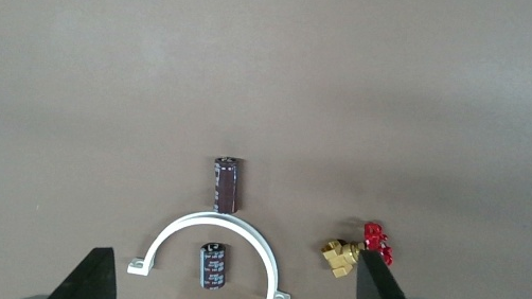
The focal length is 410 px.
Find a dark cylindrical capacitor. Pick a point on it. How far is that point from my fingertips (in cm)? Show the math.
Where the fingertips would meet: pixel (236, 272), depth ≈ 16.4 cm
Dark cylindrical capacitor: pixel (212, 252), depth ≈ 48.2 cm
Ahead = object depth - fingertip depth = 48.2 - 16.4 = 31.8 cm
Right of the fingertips ≈ -4.8 cm
Down from the fingertips ≈ 9.8 cm
Straight-line distance = √(ahead² + right² + down²) = √(31.8² + (-4.8)² + 9.8²) = 33.6 cm
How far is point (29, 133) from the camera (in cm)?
51.4
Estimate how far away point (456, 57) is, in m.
0.457
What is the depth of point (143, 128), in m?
0.500
